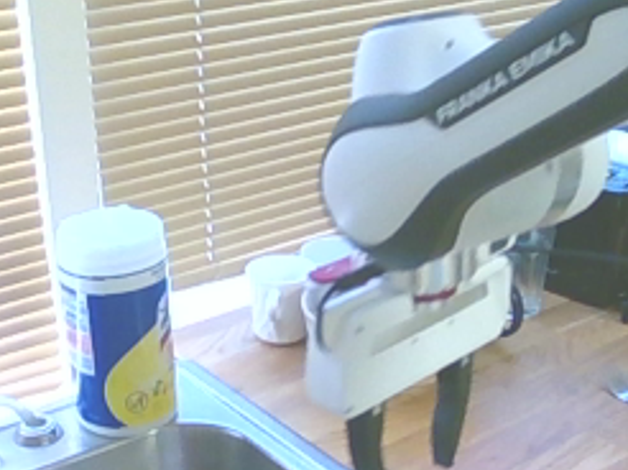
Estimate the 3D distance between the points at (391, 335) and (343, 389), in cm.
5.8
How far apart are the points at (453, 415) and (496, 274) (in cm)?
11.4
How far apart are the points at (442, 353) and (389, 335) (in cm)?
6.6
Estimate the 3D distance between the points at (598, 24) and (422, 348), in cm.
32.6
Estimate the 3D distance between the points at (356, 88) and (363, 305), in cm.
14.4
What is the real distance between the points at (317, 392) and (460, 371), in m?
0.153
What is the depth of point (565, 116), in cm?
45.3
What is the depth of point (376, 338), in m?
0.686
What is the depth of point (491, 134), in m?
0.485
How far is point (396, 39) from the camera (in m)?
0.632
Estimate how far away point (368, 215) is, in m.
0.547
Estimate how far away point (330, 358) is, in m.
0.667
